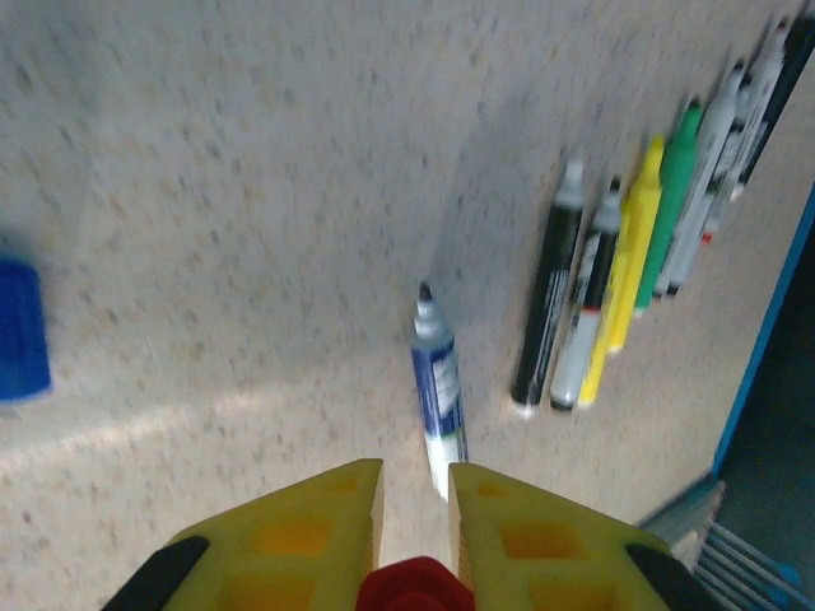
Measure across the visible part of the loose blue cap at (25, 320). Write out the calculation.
Real span: about 3.4 cm
Opposite edges: (25, 264), (25, 397)
Span in the image = 397 - 264 = 133 px
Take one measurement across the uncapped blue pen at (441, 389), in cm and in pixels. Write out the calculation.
Real span: about 1.8 cm
Opposite edges: (418, 393), (459, 387)
Span in the image = sqrt((459 - 418)^2 + (393 - 387)^2) = 41 px
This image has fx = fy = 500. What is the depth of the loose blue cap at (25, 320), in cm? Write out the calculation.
Distance = focal length * real span / span in the image = 500 * 3.4 / 133 = 12.8 cm
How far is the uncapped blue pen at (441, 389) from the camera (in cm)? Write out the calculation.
Distance = focal length * real span / span in the image = 500 * 1.8 / 41 = 22.0 cm
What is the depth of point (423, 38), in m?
0.168
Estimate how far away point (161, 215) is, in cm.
14.2
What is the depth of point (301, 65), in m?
0.149
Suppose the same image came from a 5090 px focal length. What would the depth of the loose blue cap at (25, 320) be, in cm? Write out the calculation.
Distance = focal length * real span / span in the image = 5090 * 3.4 / 133 = 130.1 cm
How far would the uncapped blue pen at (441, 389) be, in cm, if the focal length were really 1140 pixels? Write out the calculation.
Distance = focal length * real span / span in the image = 1140 * 1.8 / 41 = 50.0 cm
